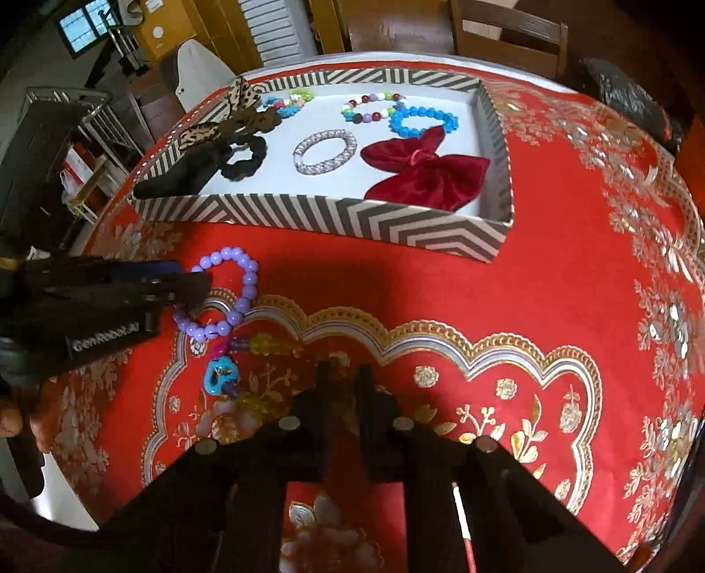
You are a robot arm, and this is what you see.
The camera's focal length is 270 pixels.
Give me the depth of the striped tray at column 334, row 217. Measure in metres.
~0.149 metres
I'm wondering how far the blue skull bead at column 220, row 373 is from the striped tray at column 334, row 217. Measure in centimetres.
~11.0 centimetres
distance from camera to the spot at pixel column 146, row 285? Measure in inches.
~4.1 inches
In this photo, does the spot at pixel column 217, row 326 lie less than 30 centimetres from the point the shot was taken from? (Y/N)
Y
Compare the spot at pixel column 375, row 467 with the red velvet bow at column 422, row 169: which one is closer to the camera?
The spot at pixel column 375, row 467
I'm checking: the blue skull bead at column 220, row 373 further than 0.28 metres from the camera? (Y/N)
N
